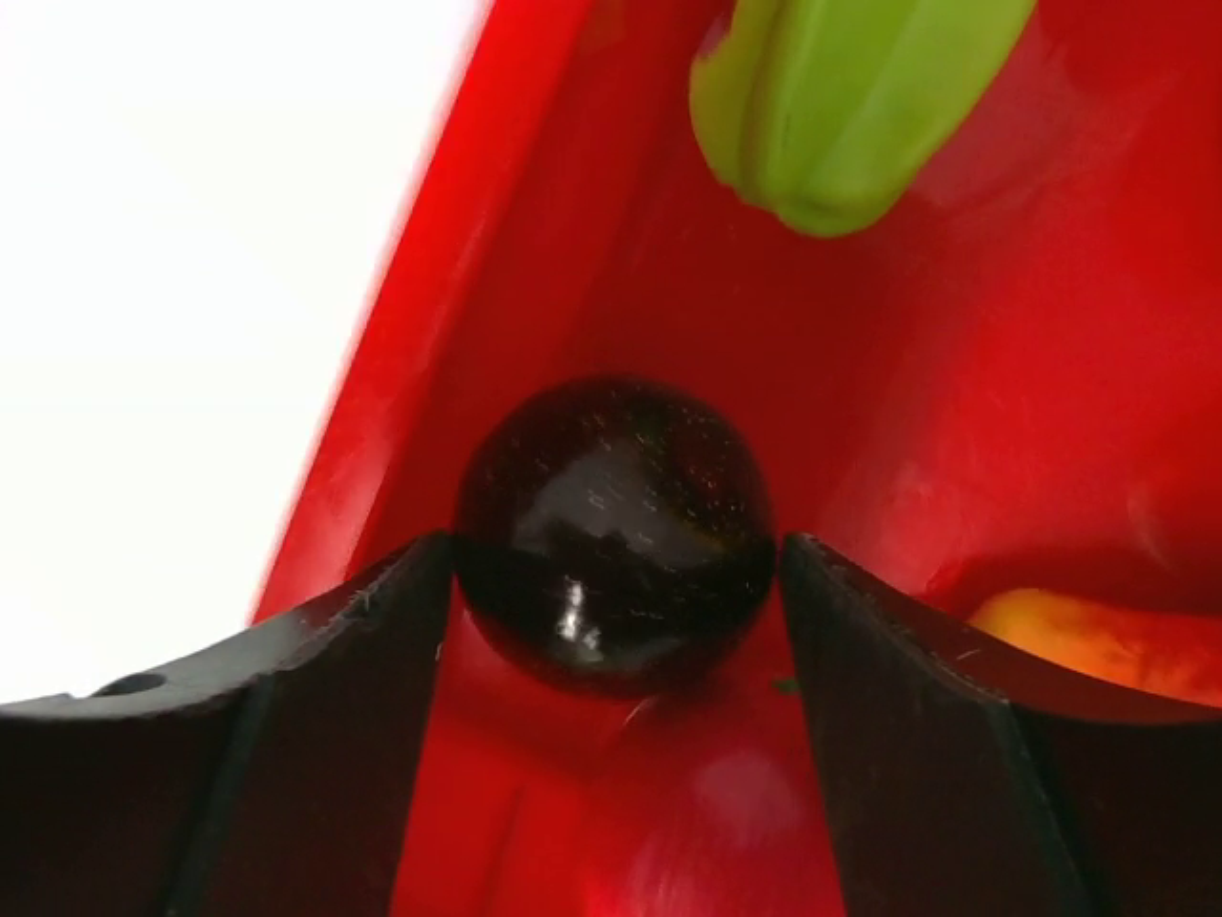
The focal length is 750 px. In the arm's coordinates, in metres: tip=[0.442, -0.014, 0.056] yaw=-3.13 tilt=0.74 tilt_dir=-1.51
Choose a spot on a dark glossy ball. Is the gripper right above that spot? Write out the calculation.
Dark glossy ball: pixel (615, 526)
Going straight down, the gripper lands at: (607, 537)
Offset right in the image ≈ 0.002 m
Offset up in the image ≈ 0.005 m
Image right, in the arm's axes = (cos(yaw), sin(yaw)) = (cos(-3.13), sin(-3.13)) = (-1.000, -0.012)
Image up, in the arm's axes = (-sin(yaw), cos(yaw)) = (0.012, -1.000)
Move = offset right * image right + offset up * image up = 0.002 * (-1.000, -0.012) + 0.005 * (0.012, -1.000) = (-0.002, -0.005) m
Target = tip + move = (0.442, -0.014) + (-0.002, -0.005) = (0.440, -0.019) m
Distance to move = sqrt((-0.002)^2 + (-0.005)^2) = 0.005 m
Lined up (within 0.02 m)? 0.005 < 0.02, so yes
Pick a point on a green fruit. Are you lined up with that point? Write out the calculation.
Green fruit: pixel (860, 96)
Going straight down, the gripper lands at: (607, 537)
Offset right in the image ≈ 0.042 m
Offset up in the image ≈ 0.078 m
Image right, in the arm's axes = (cos(yaw), sin(yaw)) = (cos(-3.13), sin(-3.13)) = (-1.000, -0.012)
Image up, in the arm's axes = (-sin(yaw), cos(yaw)) = (0.012, -1.000)
Move = offset right * image right + offset up * image up = 0.042 * (-1.000, -0.012) + 0.078 * (0.012, -1.000) = (-0.041, -0.079) m
Target = tip + move = (0.442, -0.014) + (-0.041, -0.079) = (0.401, -0.093) m
Distance to move = sqrt((-0.041)^2 + (-0.079)^2) = 0.089 m
Lined up (within 0.02 m)? 0.089 >= 0.02, so no
